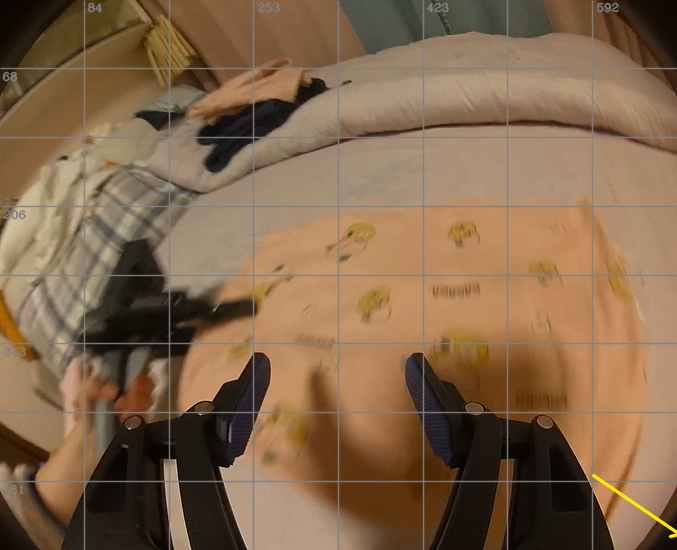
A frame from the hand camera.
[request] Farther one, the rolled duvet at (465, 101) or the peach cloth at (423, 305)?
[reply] rolled duvet
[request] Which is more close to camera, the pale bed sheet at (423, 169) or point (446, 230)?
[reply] point (446, 230)
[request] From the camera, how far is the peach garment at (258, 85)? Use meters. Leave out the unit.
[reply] 0.369
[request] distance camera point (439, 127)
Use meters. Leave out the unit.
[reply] 0.300
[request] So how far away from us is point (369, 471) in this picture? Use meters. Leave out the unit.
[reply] 0.106
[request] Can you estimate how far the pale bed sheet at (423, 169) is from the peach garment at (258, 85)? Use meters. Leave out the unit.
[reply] 0.374
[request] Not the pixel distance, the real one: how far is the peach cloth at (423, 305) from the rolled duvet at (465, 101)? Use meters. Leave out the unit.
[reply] 0.306
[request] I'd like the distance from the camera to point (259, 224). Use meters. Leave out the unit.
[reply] 0.347
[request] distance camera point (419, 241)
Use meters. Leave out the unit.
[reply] 0.189
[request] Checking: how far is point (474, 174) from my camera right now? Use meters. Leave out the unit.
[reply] 0.216
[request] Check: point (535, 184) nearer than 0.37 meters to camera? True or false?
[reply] True.
